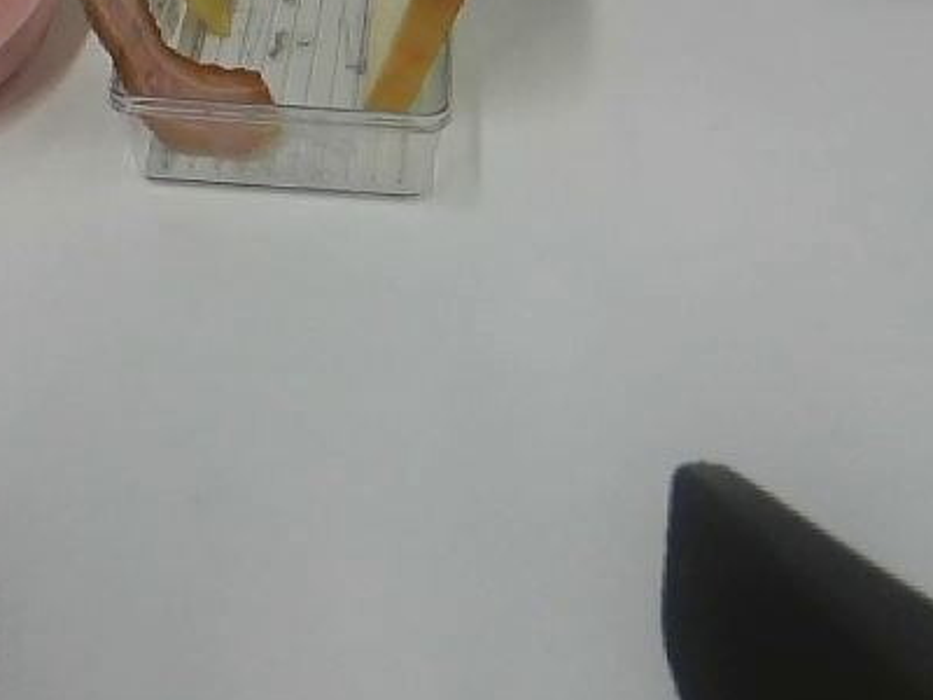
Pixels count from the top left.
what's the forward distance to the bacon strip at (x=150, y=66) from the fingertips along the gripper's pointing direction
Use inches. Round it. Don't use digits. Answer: Fourteen inches.
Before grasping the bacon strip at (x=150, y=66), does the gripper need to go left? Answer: Yes.
